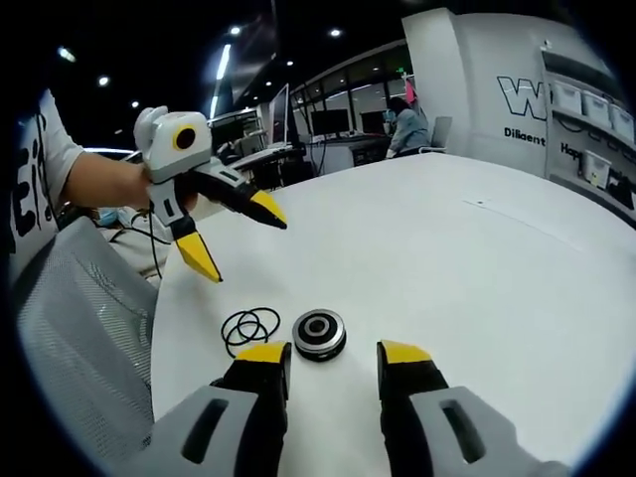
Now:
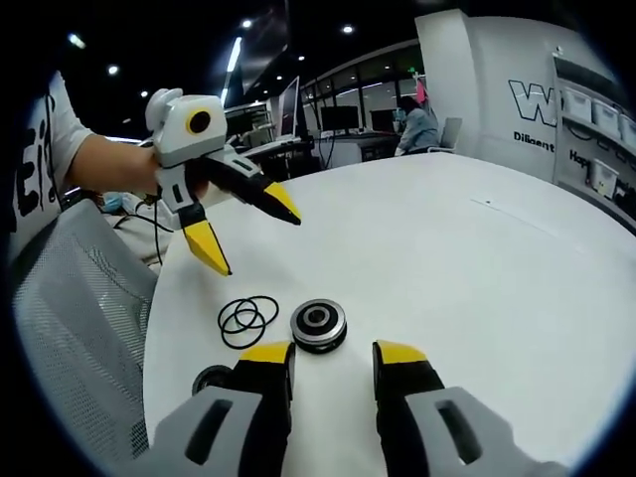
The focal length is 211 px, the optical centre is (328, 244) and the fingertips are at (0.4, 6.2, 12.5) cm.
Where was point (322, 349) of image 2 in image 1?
[323, 357]
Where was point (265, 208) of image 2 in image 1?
[254, 215]
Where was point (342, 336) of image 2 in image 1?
[342, 344]
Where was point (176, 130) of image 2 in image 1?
[163, 147]
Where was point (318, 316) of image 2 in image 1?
[318, 326]
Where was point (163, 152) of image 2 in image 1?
[153, 169]
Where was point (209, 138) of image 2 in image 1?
[195, 153]
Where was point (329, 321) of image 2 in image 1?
[329, 330]
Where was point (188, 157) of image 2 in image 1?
[176, 172]
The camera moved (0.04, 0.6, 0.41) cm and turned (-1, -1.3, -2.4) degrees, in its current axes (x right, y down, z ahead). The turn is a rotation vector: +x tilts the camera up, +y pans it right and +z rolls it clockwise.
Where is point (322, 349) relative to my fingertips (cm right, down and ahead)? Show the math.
Same point in image 1: (323, 357)
Lens distortion: small
With the camera's turn undone = (323, 357) rotated by (1, 1.3, 2.4) degrees = (323, 352)
Shift in y = 352 - 349 = 3 px, too small to triangulate
Depth ≈ 13.8 cm
Right of the camera ≈ -0.4 cm
Down from the camera ≈ 7.6 cm
Offset = (right, down, depth) - fingertips = (-0.4, 7.6, 13.8) - (0.4, 6.2, 12.5) = (-0.8, 1.4, 1.3) cm
Between the fingers? maybe
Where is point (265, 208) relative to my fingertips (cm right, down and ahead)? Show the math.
Same point in image 1: (254, 215)
Lens distortion: small
With the camera's turn undone = (254, 215) rotated by (1, 1.3, 2.4) degrees = (260, 209)
Shift in x = 260 - 265 = -5 px, too small to triangulate
Depth ≈ 20.2 cm
Right of the camera ≈ -6.2 cm
Down from the camera ≈ -3.6 cm
Offset = (right, down, depth) - fingertips = (-6.2, -3.6, 20.2) - (0.4, 6.2, 12.5) = (-6.6, -9.8, 7.7) cm
Between the fingers? no
